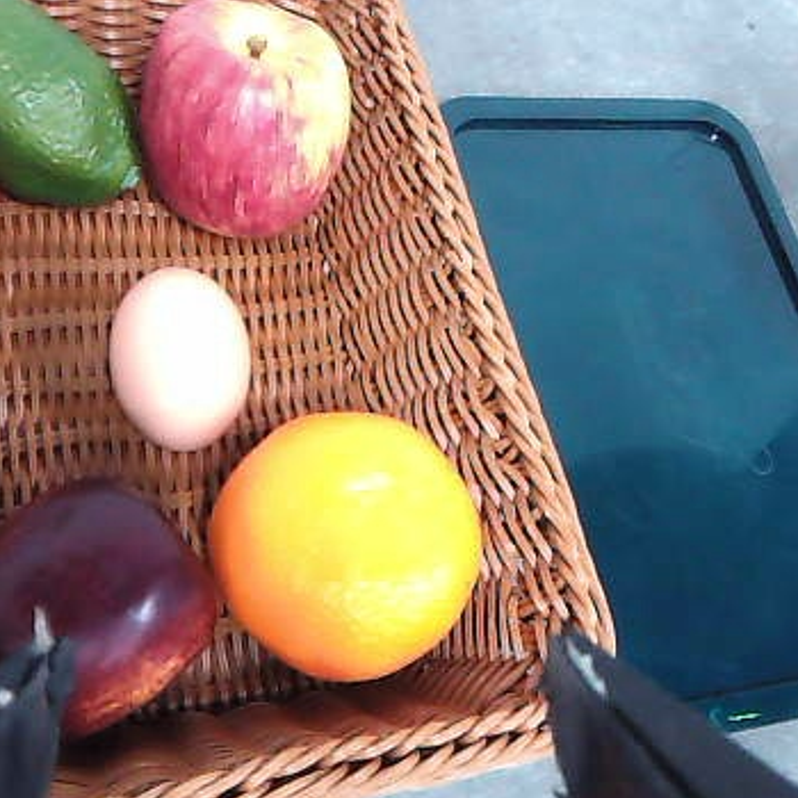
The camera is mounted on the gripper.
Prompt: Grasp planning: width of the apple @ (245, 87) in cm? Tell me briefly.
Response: 6.6 centimeters or so.

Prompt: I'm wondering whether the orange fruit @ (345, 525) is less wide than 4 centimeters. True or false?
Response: false

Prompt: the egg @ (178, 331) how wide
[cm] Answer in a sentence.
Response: That'd be about 4.2 centimeters.

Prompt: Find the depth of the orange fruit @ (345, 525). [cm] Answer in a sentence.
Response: It's roughly 27.2 centimeters from the lens.

